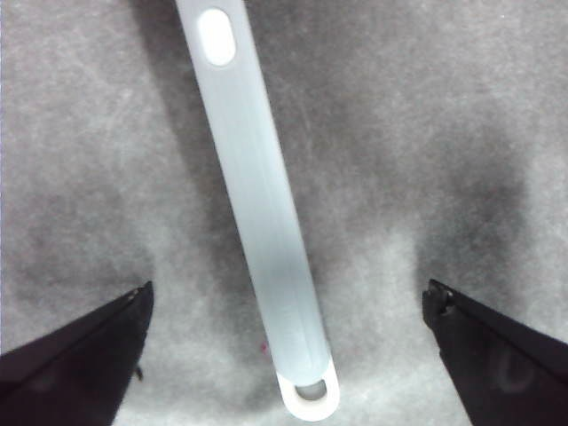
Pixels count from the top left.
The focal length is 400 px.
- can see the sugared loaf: false
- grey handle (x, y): (258, 203)
